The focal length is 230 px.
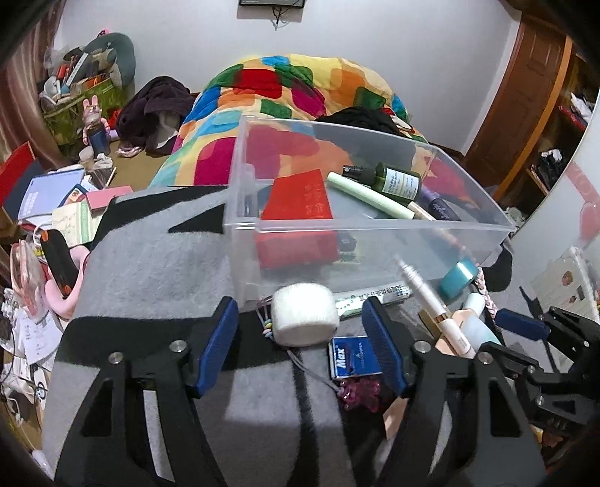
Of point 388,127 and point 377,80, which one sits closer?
point 388,127

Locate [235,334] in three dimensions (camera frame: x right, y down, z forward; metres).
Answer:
(-0.041, 0.059, 0.134)

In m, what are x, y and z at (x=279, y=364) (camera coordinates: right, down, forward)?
(-0.012, 0.074, 0.126)

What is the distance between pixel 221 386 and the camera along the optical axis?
0.110 meters

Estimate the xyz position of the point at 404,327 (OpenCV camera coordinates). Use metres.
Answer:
(0.043, 0.035, 0.083)

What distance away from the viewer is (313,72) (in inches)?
25.87

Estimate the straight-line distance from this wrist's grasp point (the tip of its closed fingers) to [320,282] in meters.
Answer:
0.022

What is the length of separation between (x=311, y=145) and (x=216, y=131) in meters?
0.354

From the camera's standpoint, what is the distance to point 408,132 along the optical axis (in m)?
0.706

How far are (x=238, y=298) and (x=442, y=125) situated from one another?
242.3 centimetres

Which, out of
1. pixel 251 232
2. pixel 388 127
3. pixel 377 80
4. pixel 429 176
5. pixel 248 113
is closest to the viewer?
pixel 251 232

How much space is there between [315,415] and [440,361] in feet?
0.277

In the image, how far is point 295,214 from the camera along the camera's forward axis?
6.81 inches

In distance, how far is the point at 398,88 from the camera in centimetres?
144.0

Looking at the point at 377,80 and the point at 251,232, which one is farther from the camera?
the point at 377,80

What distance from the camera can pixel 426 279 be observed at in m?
0.184

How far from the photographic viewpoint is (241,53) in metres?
1.123

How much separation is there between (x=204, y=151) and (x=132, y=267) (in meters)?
0.303

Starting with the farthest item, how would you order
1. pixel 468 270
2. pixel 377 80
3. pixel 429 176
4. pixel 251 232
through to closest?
1. pixel 377 80
2. pixel 429 176
3. pixel 468 270
4. pixel 251 232

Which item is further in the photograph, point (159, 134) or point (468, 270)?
point (159, 134)

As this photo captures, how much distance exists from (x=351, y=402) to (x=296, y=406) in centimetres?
3.3

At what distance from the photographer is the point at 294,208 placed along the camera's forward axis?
18.5cm

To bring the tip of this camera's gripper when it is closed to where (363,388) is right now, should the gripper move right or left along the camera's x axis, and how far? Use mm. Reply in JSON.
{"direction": "right", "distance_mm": 38}

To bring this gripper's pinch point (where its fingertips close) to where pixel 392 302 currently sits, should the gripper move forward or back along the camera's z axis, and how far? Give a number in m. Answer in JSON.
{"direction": "forward", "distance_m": 0.032}

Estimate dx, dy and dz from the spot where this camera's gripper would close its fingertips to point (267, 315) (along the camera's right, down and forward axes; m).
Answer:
(-0.021, 0.013, 0.014)

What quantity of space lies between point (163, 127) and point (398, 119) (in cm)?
86.6

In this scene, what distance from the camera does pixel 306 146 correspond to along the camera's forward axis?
0.768 ft
